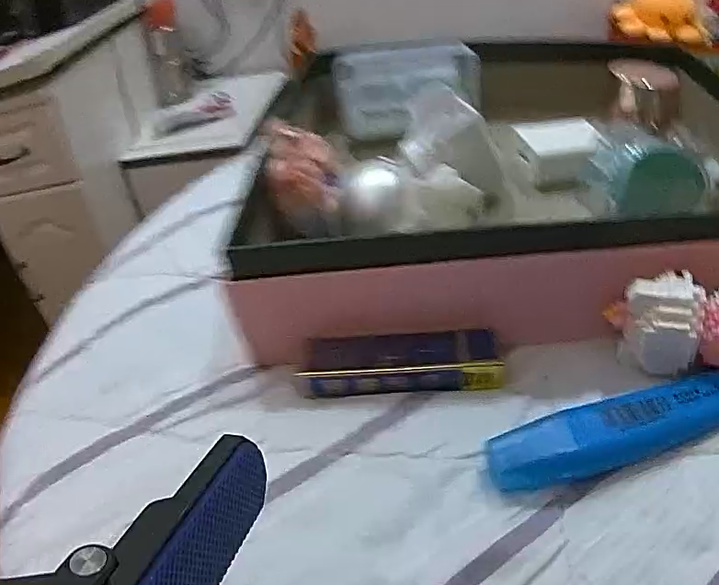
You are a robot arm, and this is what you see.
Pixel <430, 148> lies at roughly 0.28 m from the camera.
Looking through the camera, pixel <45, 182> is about 1.00 m away.
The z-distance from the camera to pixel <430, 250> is 0.20 m.
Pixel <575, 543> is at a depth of 0.16 m.
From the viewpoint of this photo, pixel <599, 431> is 0.17 m away.
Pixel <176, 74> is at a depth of 1.26 m.
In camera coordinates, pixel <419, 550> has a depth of 0.17 m.
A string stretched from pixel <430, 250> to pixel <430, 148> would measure 0.10 m.
